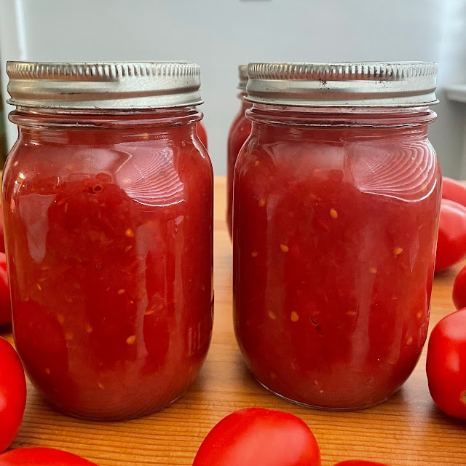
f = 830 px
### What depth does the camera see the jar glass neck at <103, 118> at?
Close to 30.8 cm.

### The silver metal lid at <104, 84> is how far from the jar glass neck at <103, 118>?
Estimated: 1.4 cm.

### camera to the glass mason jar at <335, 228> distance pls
About 32.5 cm.

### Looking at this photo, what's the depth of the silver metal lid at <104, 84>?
29.9 cm.

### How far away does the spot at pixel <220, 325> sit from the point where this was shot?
42.7 cm.

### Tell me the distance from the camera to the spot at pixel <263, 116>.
Depth: 33.8 cm.

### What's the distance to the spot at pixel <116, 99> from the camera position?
The depth is 30.2 cm.

